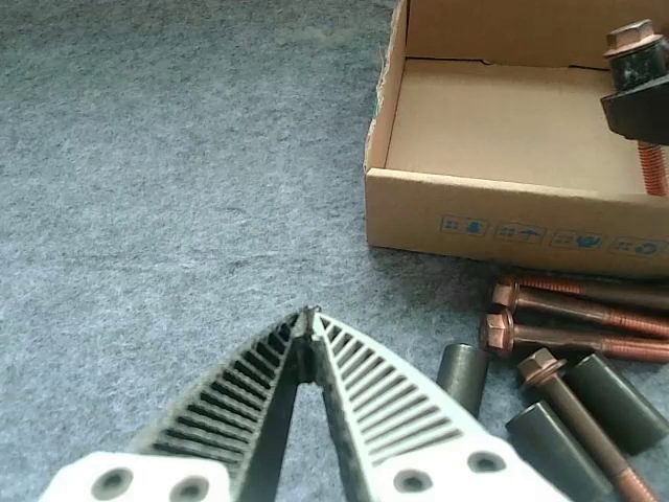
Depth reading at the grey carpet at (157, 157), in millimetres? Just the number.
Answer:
272
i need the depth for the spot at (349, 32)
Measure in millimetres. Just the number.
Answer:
327
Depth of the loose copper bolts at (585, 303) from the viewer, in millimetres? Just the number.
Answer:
197
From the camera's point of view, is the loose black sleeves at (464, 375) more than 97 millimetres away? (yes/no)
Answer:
Yes
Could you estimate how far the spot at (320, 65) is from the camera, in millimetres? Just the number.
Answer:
309
